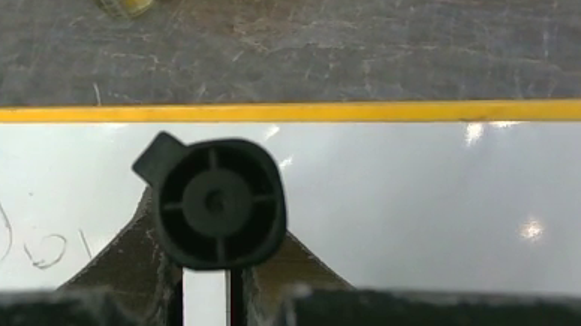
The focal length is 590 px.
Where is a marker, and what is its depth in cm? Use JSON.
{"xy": [220, 202], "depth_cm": 7.7}
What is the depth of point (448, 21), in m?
0.446
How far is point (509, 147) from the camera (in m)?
0.195
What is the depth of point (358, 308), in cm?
3.5
